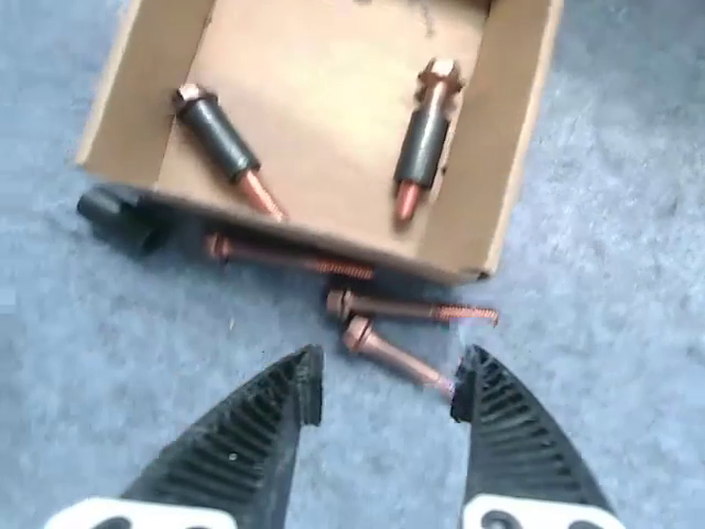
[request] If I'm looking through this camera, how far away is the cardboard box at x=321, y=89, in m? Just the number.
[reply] 0.230
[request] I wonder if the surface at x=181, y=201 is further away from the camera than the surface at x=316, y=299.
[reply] no
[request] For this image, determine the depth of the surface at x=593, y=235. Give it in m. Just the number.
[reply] 0.226
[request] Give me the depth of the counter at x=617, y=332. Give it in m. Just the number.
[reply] 0.221
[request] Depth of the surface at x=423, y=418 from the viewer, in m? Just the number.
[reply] 0.216
